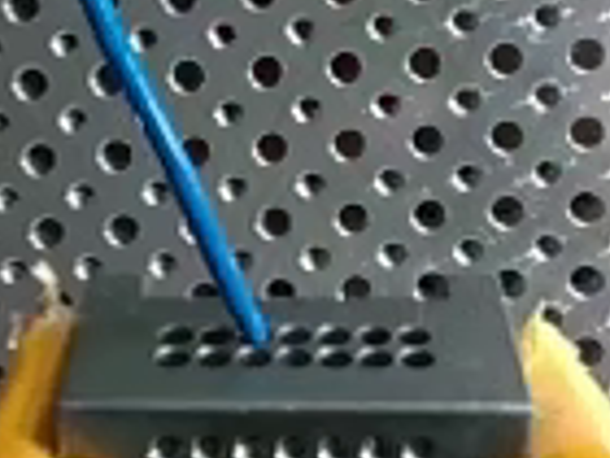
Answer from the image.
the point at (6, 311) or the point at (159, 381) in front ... The point at (159, 381)
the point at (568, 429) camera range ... 11.5cm
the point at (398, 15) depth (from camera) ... 32.6cm
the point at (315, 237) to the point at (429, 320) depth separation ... 22.4cm
